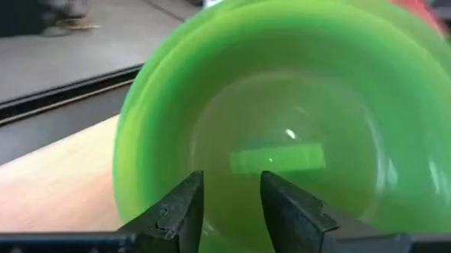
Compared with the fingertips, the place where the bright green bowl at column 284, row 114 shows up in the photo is higher.
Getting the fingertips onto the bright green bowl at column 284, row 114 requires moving 2.7 cm right, 2.5 cm up and 2.3 cm forward.
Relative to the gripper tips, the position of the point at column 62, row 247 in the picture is lower.
